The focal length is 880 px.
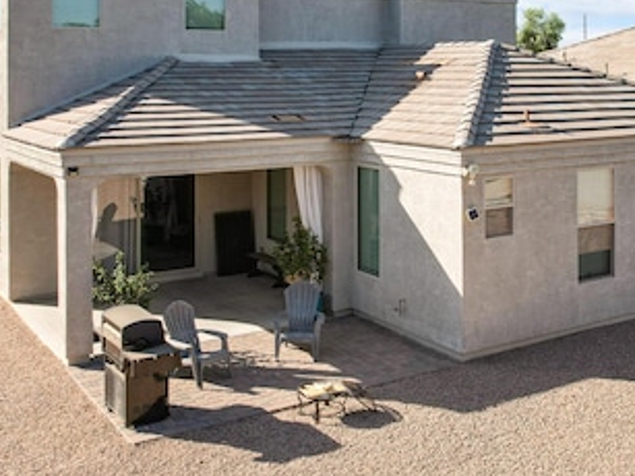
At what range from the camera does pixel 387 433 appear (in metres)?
10.3

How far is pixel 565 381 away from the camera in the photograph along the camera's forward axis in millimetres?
11863

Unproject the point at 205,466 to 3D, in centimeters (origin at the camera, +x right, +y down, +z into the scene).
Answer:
(-118, 244, 965)

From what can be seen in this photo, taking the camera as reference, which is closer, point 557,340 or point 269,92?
point 557,340

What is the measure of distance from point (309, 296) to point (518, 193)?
139 inches

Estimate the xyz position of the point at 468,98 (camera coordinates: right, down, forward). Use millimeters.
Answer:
(2425, -2240, 13893)

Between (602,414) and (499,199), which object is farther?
(499,199)

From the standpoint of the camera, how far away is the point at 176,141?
13.5 m

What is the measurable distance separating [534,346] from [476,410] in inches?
112

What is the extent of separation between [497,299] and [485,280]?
38 cm

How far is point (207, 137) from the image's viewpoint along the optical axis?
1386 centimetres

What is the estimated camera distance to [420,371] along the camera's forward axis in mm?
12418

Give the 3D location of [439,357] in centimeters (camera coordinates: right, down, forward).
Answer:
(182, 176, 1305)

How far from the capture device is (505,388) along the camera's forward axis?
38.3 feet

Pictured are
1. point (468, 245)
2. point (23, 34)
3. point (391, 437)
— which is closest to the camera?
point (391, 437)

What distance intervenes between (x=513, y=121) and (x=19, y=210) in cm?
904

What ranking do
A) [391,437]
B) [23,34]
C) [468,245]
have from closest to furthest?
[391,437], [468,245], [23,34]

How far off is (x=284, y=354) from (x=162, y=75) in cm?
573

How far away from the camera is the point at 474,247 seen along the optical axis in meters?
12.7

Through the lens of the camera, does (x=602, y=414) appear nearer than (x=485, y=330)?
Yes

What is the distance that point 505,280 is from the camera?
42.8 feet

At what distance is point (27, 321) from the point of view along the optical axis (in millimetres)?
15445

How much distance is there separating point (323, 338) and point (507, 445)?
4759 millimetres
